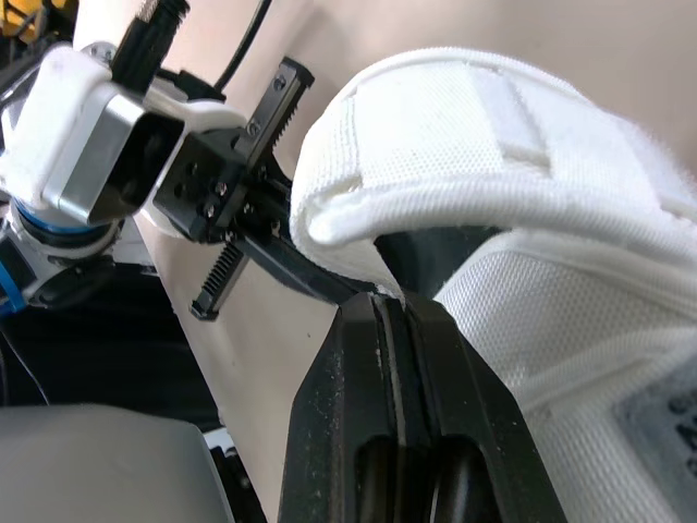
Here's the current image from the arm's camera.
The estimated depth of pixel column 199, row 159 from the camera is 16.4 cm.
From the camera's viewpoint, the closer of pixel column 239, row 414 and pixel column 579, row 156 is pixel column 579, row 156.
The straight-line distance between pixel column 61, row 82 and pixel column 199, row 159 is 5.4 cm.
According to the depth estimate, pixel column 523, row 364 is 9.2 cm from the camera.
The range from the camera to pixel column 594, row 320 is 8.3 cm.
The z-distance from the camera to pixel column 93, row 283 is 33.7 cm.
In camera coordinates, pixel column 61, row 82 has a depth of 11.6 cm.
